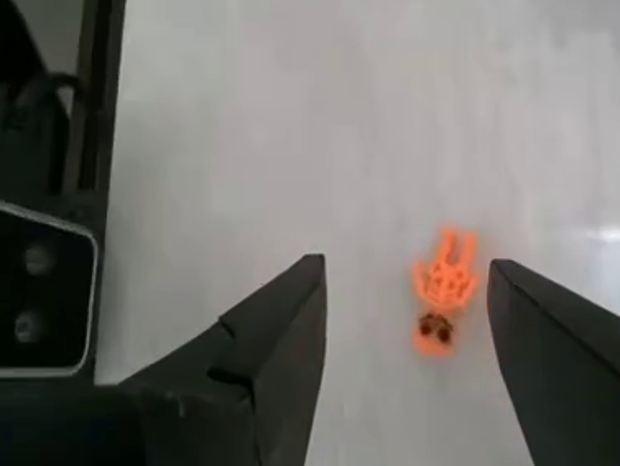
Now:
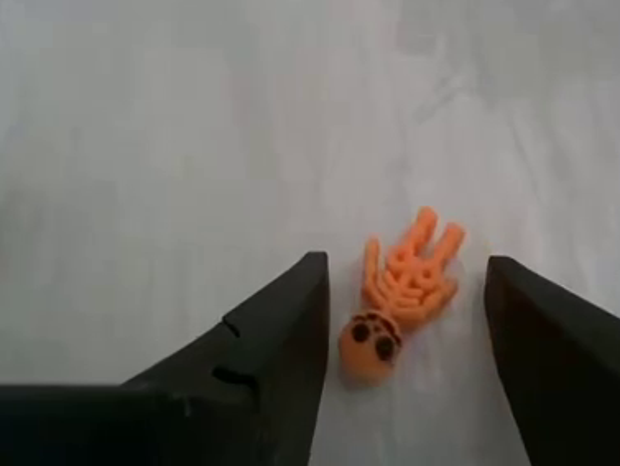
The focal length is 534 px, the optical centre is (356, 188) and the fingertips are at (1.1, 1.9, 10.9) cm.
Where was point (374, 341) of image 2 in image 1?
[436, 334]
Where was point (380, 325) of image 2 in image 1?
[438, 321]
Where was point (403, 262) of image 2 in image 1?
[439, 269]
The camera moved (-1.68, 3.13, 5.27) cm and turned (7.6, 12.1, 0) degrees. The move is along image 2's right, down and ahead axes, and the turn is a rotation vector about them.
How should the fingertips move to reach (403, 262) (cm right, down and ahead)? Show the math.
In image 1: (439, 269)
Lens distortion: small
With the camera's turn undone = (439, 269) rotated by (-7.6, -12.1, 0) degrees = (326, 342)
Disparity in y = 342 − 262 = 80 px
Pixels from centre = 342 − 188 = 154 px
Depth = (focal length × move down − pixels from centre × move ahead) / disparity = (534 × 3.13 − 154 × 5.27) / 80 = (1671.42 − 811.58) / 80 = 859.84 / 80 = 10.7 cm
Right of the camera = (x − centre x) × depth / focal length = (403 − 356) × 10.7 / 534 = 0.9 cm
Down from the camera = (y − centre y) × depth / focal length = (262 − 188) × 10.7 / 534 = 1.5 cm
From the fingertips = (right, down, depth) − fingertips = (0.9, 1.5, 10.7) − (1.1, 1.9, 10.9) = (-0.2, -0.4, -0.2) cm
If I closed now, would that point be between the fingertips? yes
